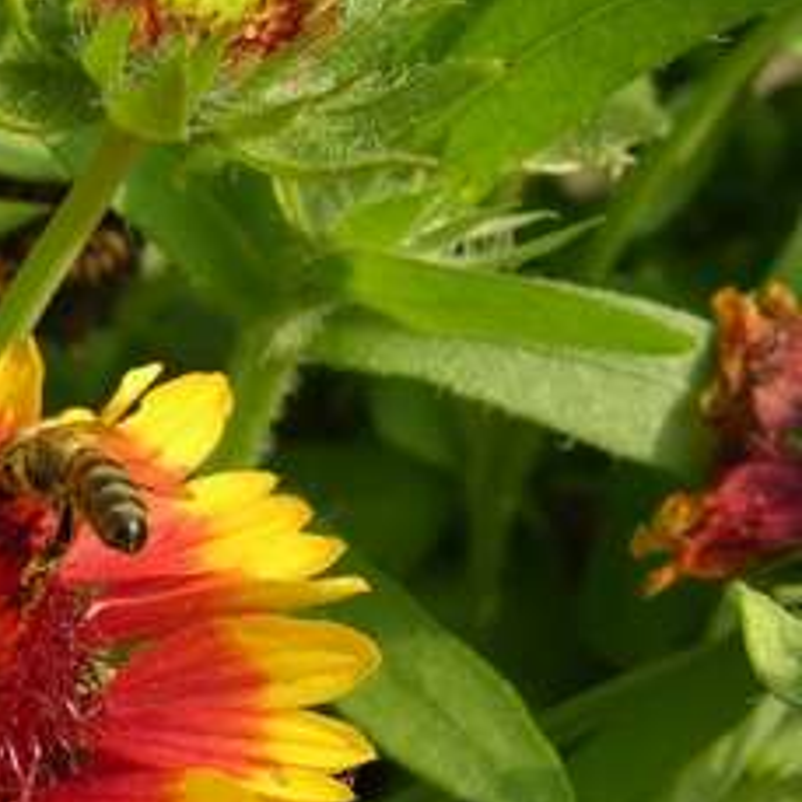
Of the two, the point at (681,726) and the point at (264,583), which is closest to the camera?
the point at (264,583)
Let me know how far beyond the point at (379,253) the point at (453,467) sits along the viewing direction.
3.0in
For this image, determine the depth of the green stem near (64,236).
12.3in
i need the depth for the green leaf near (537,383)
13.7in
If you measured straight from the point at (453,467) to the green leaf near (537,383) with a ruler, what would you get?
2.4in
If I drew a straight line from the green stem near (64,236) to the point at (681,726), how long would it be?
2.9in
